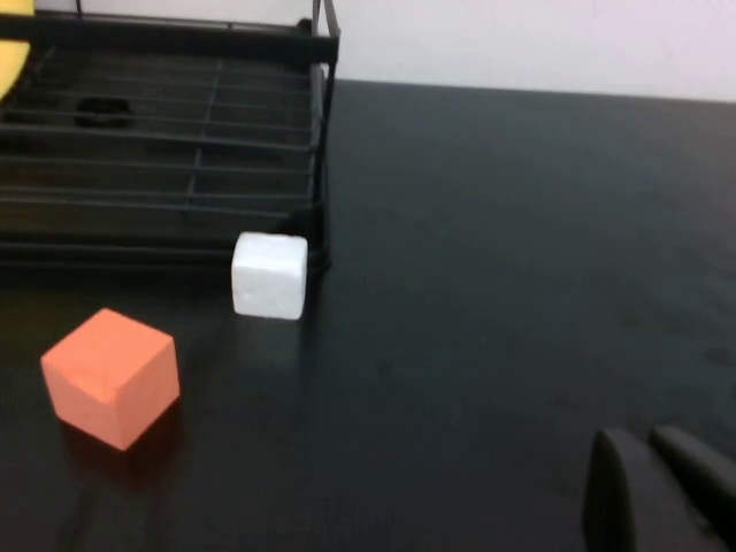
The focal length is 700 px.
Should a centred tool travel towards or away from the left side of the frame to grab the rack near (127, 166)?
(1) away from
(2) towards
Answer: 2
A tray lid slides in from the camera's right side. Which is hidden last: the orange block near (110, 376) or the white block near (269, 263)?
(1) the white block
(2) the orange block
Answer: 2
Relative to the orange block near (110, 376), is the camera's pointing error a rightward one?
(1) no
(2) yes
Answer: 2
